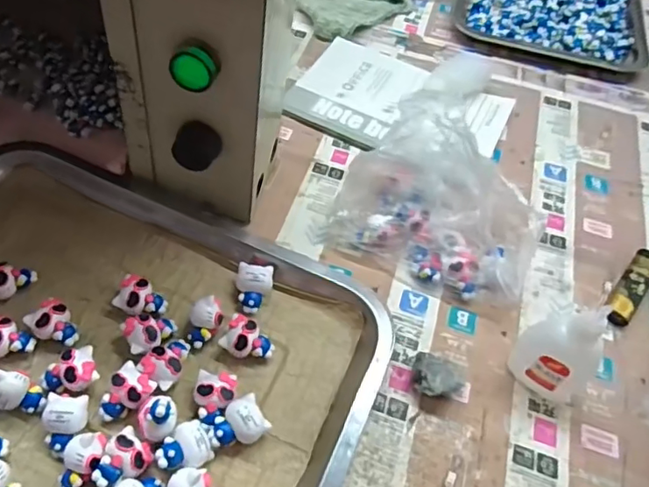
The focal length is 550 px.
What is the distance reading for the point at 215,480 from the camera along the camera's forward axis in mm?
321

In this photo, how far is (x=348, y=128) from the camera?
52.1 centimetres

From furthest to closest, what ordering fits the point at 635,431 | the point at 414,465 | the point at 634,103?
the point at 634,103
the point at 635,431
the point at 414,465

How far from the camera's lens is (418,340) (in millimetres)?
405

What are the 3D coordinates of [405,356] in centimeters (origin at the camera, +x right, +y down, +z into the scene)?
(5.5, 7.8, 39.6)

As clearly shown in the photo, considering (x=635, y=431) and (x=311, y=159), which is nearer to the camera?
(x=635, y=431)

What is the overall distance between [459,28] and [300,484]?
1.717 ft

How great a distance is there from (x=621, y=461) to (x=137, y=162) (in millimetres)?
392

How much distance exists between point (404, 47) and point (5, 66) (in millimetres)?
412

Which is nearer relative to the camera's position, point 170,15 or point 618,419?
point 170,15

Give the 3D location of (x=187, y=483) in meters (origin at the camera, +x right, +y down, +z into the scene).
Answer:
(-0.074, 0.130, 0.295)

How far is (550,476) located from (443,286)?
14.0 centimetres

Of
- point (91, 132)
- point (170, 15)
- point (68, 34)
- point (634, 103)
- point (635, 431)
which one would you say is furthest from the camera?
point (634, 103)

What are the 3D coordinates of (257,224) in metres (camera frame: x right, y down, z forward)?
(-0.054, -0.015, 0.443)

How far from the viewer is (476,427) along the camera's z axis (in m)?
0.373

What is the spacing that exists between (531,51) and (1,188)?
560 millimetres

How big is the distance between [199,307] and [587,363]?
0.248 m

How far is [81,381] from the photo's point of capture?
0.328 metres

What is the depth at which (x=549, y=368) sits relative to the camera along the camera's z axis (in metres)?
0.375

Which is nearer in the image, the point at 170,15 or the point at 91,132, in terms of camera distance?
the point at 170,15

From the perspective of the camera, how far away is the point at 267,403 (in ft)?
1.158

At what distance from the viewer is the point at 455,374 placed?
15.08 inches

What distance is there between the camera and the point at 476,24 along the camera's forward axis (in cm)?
64.2
